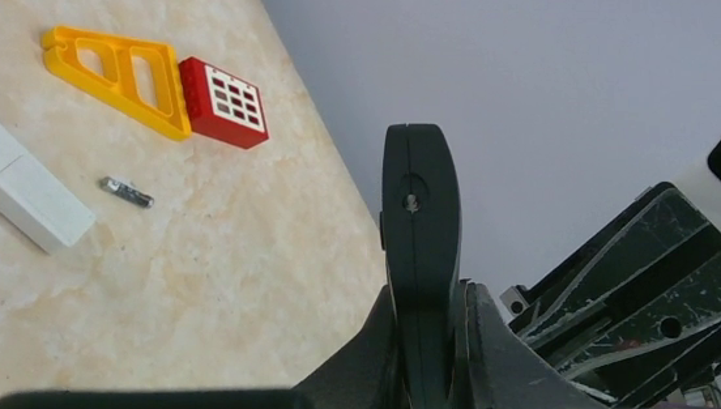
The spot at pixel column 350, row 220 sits 80.0 cm from the camera.
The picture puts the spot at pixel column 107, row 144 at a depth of 49.2 cm.
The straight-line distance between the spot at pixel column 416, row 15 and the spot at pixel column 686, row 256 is 65.9 cm.
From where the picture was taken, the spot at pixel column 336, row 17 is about 83.8 cm away.
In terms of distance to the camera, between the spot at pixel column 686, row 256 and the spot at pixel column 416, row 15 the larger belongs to the spot at pixel column 416, row 15.
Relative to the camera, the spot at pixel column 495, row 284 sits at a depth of 90.1 cm.
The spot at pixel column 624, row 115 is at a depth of 74.8 cm.
